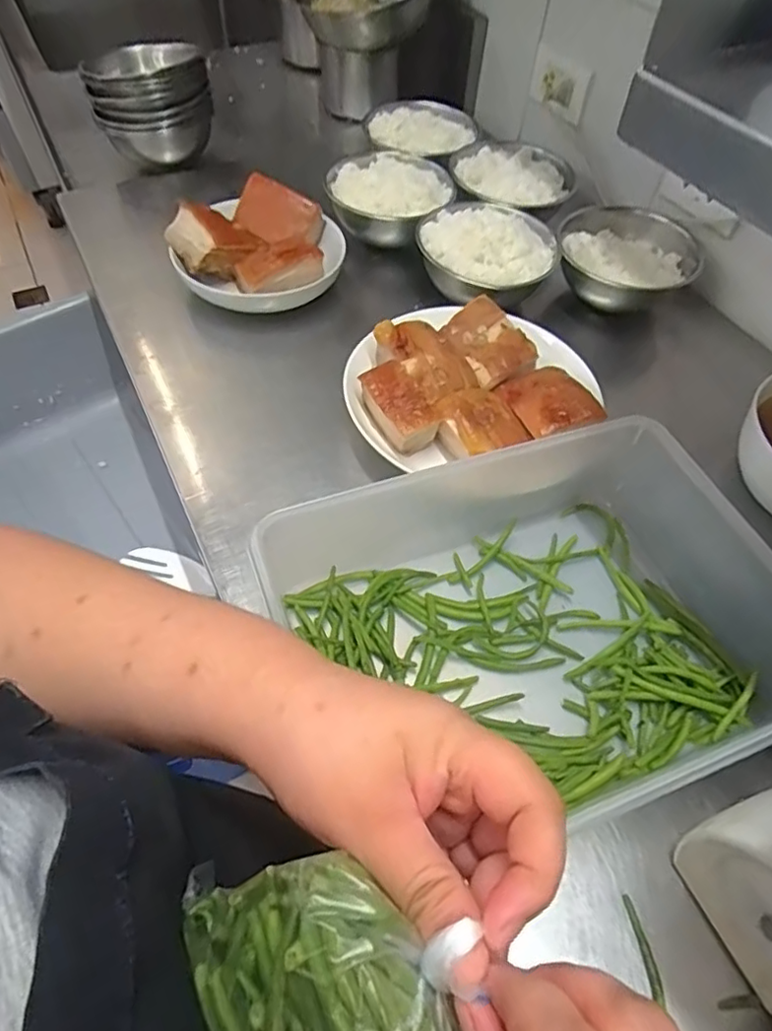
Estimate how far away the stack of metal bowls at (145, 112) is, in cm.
88.2
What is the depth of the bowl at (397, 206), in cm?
80.0
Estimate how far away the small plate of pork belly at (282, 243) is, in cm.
72.8
